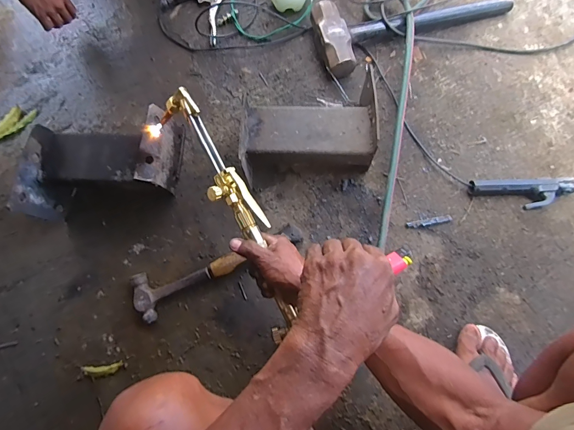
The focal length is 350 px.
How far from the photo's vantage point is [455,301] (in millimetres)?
641

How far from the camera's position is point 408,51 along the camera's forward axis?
2.328 feet

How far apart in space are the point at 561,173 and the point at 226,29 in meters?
0.76

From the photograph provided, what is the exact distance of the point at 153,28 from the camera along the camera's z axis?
809 mm

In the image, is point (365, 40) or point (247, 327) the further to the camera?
point (365, 40)

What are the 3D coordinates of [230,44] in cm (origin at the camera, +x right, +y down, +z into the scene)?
(-13.0, -39.6, 79.2)

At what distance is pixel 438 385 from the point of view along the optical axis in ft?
1.28

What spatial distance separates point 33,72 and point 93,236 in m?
0.43

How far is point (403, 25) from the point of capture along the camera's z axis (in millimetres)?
718

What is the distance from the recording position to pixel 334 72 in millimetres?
723

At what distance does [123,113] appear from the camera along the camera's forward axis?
2.544 ft

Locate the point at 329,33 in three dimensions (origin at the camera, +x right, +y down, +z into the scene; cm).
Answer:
(8.8, -37.7, 70.6)

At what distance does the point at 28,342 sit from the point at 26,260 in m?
0.16

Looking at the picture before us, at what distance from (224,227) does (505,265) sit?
52.5cm

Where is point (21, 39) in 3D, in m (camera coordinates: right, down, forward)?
(-0.642, -0.425, 0.826)

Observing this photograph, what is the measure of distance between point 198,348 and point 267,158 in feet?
1.24

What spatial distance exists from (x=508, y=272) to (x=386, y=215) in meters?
0.23

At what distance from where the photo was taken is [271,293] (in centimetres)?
53.0

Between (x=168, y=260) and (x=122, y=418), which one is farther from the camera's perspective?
(x=168, y=260)

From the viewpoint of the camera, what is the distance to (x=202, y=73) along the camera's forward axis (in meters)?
0.78

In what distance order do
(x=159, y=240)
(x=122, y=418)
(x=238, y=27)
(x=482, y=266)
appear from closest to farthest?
(x=122, y=418) → (x=482, y=266) → (x=159, y=240) → (x=238, y=27)

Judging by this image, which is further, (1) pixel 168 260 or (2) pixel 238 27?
(2) pixel 238 27

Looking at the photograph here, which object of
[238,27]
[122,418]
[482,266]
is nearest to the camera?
[122,418]
